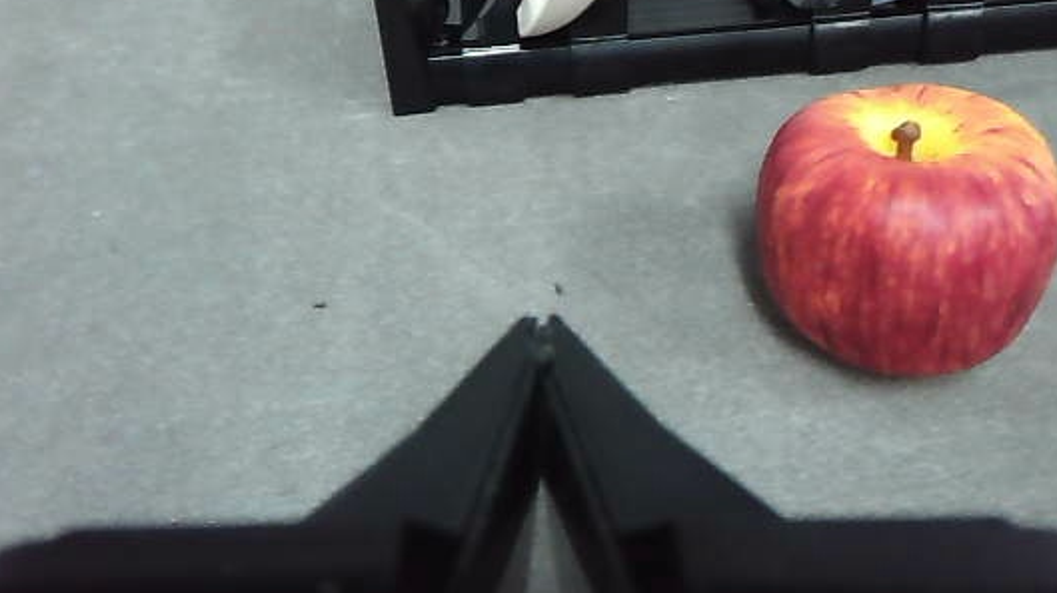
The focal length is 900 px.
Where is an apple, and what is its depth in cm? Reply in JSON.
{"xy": [912, 202], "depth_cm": 21.1}
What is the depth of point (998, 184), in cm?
20.9
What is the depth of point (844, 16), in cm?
35.6
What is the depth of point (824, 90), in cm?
35.2
